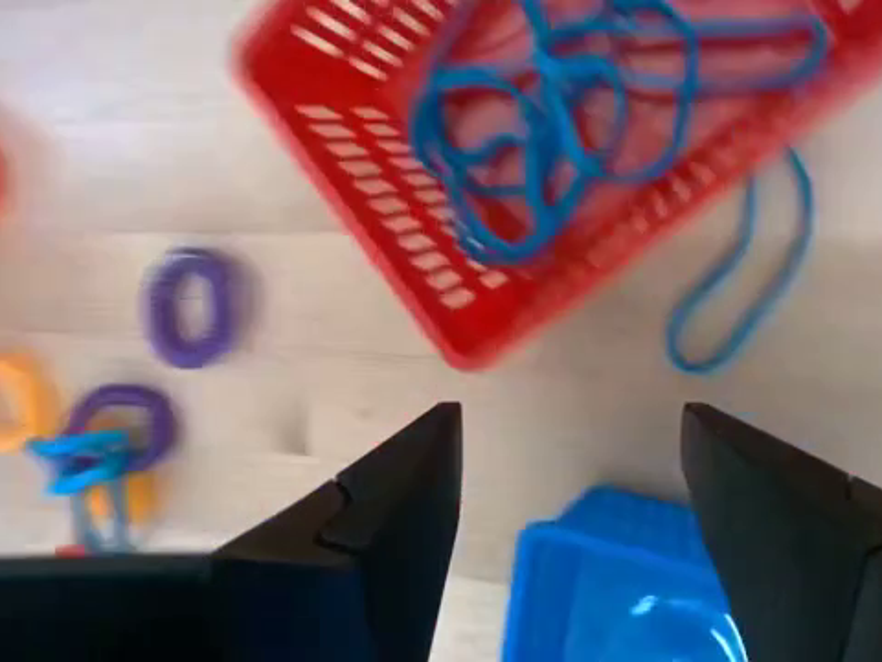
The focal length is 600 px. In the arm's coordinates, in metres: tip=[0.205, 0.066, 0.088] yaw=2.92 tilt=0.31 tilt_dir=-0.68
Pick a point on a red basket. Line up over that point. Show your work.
Red basket: at (487, 276)
Where the gripper would land: (635, 319)
Offset right in the picture: about -0.046 m
Offset up in the picture: about 0.015 m
Picture right, in the arm's axes = (cos(yaw), sin(yaw)) = (cos(2.92), sin(2.92)) = (-0.976, 0.220)
Picture up, in the arm's axes = (-sin(yaw), cos(yaw)) = (-0.220, -0.976)
Move = offset right * picture right + offset up * picture up = -0.046 * (-0.976, 0.220) + 0.015 * (-0.220, -0.976) = (0.042, -0.025) m
Goal = tip + move = (0.205, 0.066) + (0.042, -0.025) = (0.247, 0.041) m
Distance to move = sqrt(0.042^2 + (-0.025)^2) = 0.049 m
Lined up already (within 0.02 m)? 0.049 >= 0.02, so no
